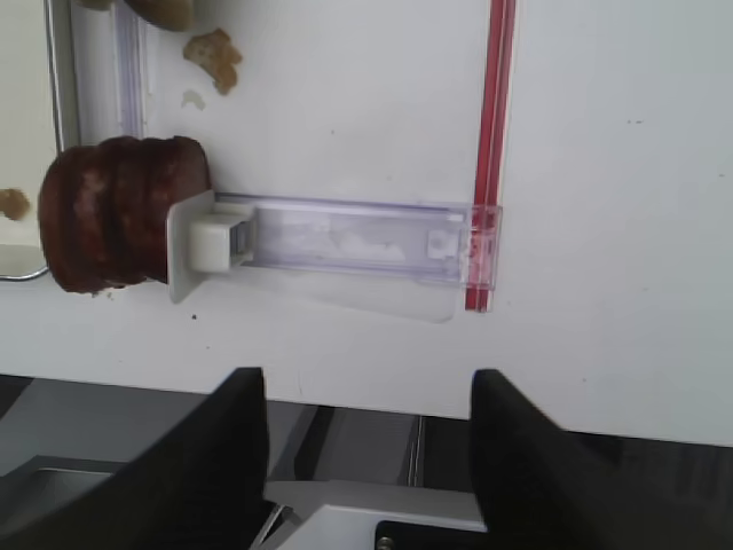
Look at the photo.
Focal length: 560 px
Q: From the wrist cam's point of view, where is the crumb at (x=212, y=52) relative to the gripper's aim, horizontally and vertically (inches)? Answer in JSON. Positive means right and down.
A: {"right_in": -2.7, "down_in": -2.7}
Q: Please tell me the depth of the crumb at (x=212, y=52) as seen from the camera. Give it in inches. Answer in JSON.
A: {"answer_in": 9.7}
